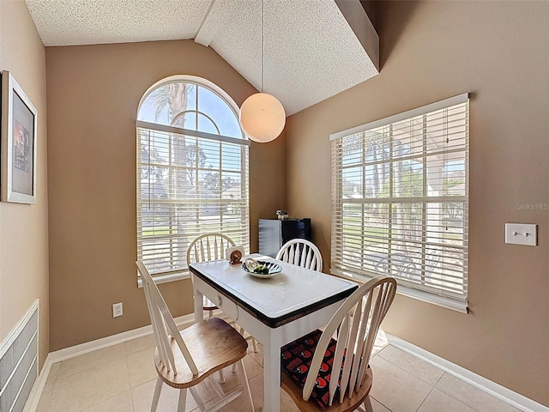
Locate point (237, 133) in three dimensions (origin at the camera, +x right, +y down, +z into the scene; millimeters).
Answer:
(-441, -857, 2994)

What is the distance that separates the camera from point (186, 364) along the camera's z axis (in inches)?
50.8

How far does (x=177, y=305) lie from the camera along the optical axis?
2.56 metres

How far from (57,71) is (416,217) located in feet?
10.0

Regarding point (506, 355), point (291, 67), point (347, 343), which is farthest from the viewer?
point (291, 67)

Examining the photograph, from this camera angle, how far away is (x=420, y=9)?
6.51 ft

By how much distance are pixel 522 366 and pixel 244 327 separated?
1.72 metres

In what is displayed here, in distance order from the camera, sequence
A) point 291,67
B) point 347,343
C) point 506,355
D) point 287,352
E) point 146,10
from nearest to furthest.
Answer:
point 347,343, point 287,352, point 506,355, point 146,10, point 291,67

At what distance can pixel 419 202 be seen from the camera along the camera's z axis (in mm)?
2020

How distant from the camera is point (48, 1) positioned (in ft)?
5.19

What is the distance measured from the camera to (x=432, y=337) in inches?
76.3

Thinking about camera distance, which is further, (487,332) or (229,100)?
(229,100)

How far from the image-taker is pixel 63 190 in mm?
2010

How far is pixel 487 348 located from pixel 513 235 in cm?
77

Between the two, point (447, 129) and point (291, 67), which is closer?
point (447, 129)

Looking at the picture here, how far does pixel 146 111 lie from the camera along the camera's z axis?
7.97 feet

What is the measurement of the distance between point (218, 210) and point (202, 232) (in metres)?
0.30

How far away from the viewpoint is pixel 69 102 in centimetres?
203

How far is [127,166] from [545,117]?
2.99m

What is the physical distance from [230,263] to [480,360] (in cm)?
185

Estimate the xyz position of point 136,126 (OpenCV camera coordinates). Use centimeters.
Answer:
(-126, -73, 232)

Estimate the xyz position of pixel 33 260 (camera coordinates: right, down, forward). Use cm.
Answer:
(-158, 36, 167)

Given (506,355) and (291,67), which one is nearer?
(506,355)
